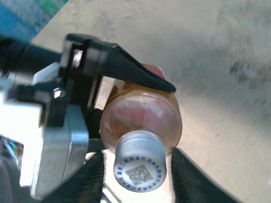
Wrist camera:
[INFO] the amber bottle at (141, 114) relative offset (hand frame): right by 0 centimeters; up by 1 centimeter; forward by 3 centimeters
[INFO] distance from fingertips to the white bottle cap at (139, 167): 1 centimeter
